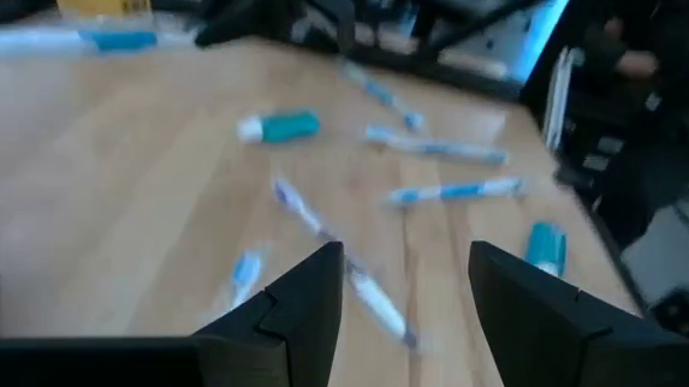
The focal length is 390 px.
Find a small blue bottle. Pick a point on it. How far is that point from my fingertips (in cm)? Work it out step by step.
Where the fingertips would meet: pixel (404, 254), depth: about 11.0 cm
Small blue bottle: pixel (278, 127), depth: about 42.2 cm
Forward = object depth - fingertip depth = 42.2 - 11.0 = 31.2 cm
Right of the fingertips: about -10.8 cm
Down from the fingertips: about -8.3 cm
Distance = sqrt(forward^2 + right^2 + down^2) = sqrt(31.2^2 + (-10.8)^2 + (-8.3)^2) = 34.0 cm
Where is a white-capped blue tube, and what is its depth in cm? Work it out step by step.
Position in the image: (380, 135)
Opposite edges: (365, 133), (506, 161)
Size in pixels = sqrt((506 - 365)^2 + (161 - 133)^2) = 144 px
Physical size: about 19.0 cm
Depth = focal length * physical size / size in pixels = 390 * 19.0 / 144 = 51.5 cm
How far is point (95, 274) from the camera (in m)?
0.265
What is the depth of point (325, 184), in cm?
39.3
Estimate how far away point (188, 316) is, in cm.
25.9
